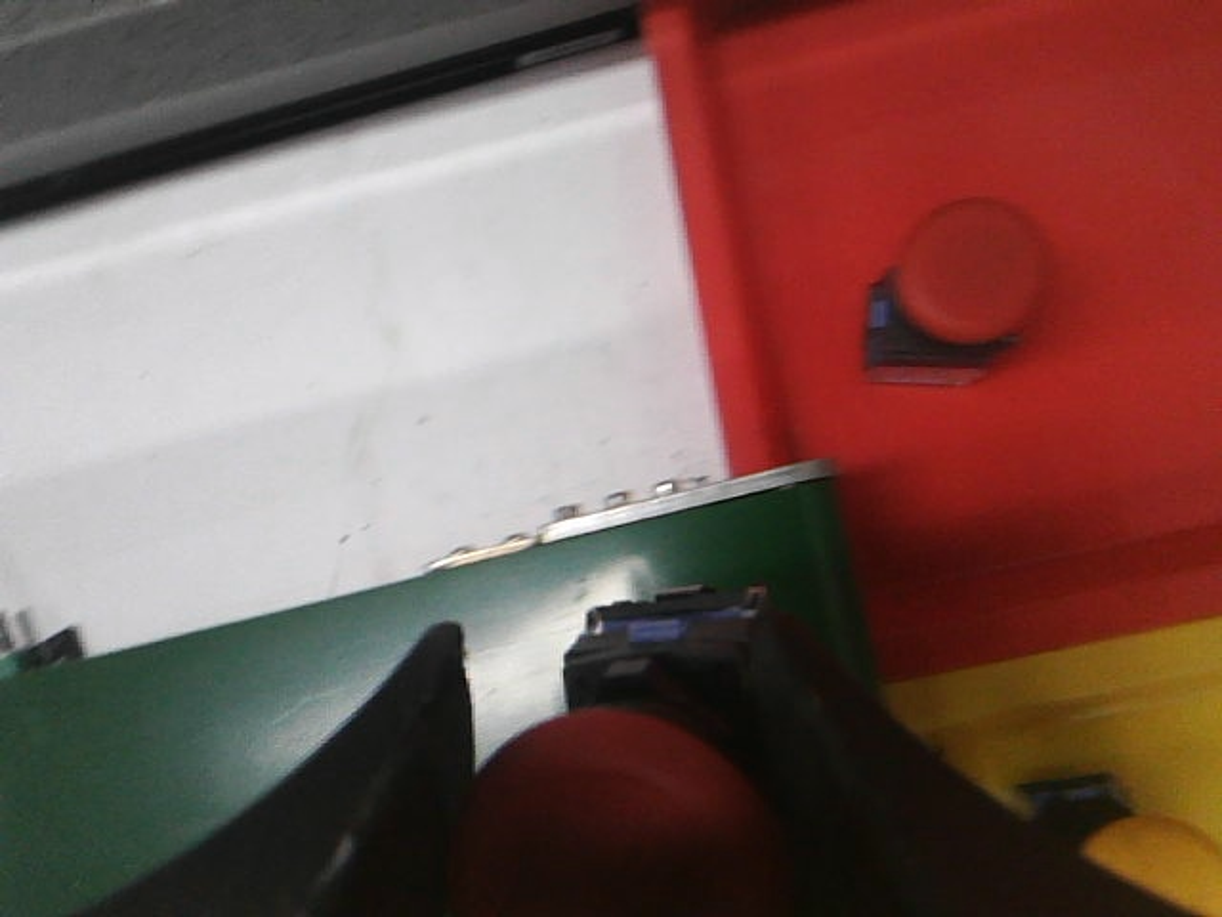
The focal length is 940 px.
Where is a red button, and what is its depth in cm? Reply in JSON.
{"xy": [974, 268], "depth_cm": 24.6}
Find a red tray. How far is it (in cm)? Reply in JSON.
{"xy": [1033, 507], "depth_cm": 30.3}
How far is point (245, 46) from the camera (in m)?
0.288
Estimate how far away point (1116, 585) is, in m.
0.271
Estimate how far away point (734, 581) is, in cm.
24.2
